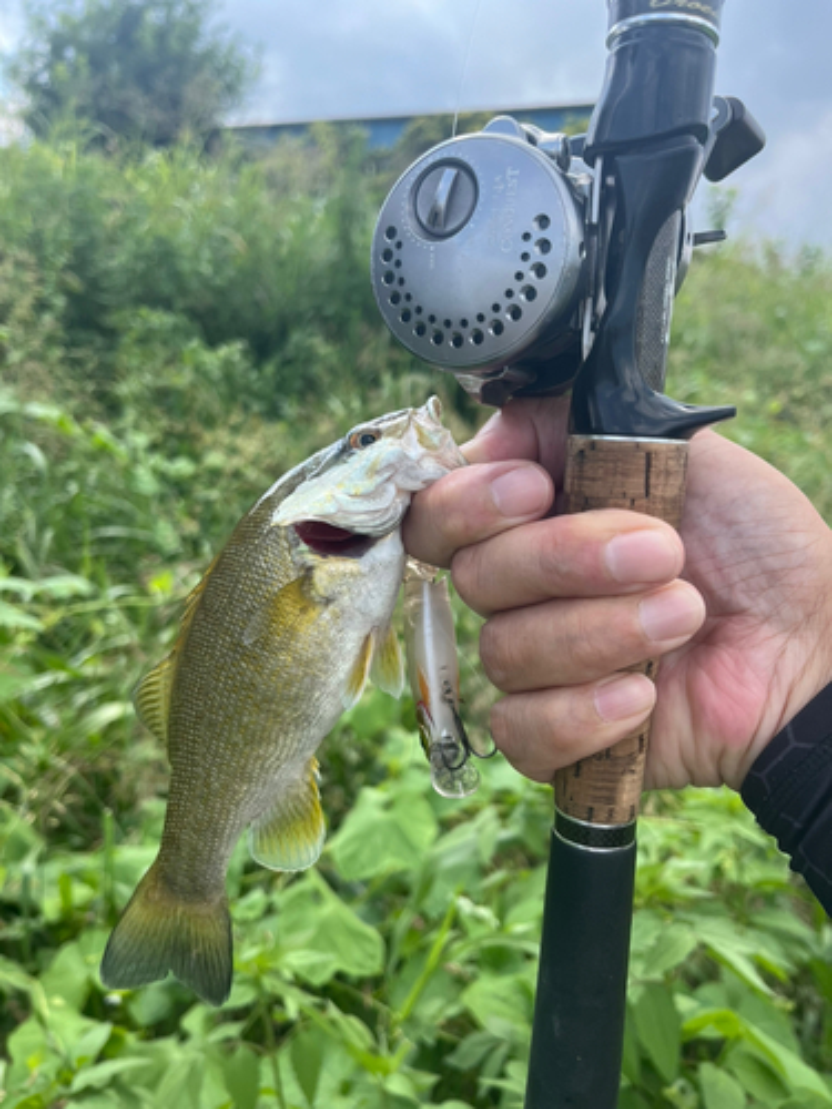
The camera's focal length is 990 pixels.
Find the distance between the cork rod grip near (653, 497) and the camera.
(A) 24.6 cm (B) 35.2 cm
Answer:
A
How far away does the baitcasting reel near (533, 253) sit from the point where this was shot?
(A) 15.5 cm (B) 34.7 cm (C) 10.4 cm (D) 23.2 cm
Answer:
D
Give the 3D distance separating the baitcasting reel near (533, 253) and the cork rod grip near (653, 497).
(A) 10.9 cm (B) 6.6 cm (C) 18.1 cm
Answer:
B
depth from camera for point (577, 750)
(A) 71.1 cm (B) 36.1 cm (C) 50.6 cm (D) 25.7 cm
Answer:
D
